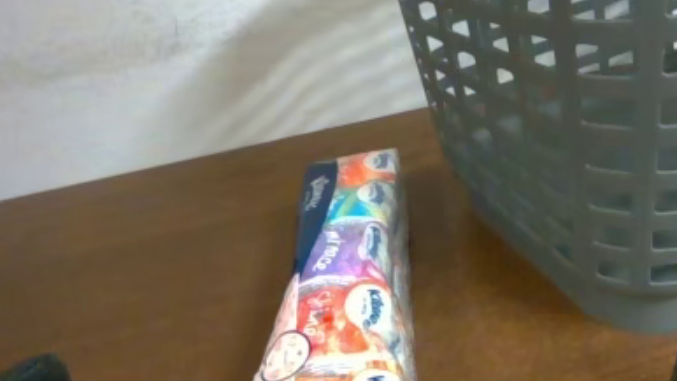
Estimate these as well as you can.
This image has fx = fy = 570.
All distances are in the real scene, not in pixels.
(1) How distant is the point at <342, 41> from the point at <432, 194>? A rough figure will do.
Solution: approximately 8 in
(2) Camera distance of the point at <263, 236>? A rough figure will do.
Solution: approximately 19 in
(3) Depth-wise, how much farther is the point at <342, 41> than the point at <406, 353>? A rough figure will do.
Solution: approximately 12 in
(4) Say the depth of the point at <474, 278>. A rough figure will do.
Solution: approximately 15 in
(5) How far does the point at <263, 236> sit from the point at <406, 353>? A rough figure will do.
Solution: approximately 9 in
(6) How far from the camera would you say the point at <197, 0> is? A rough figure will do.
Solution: approximately 22 in
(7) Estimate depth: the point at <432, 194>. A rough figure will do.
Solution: approximately 19 in
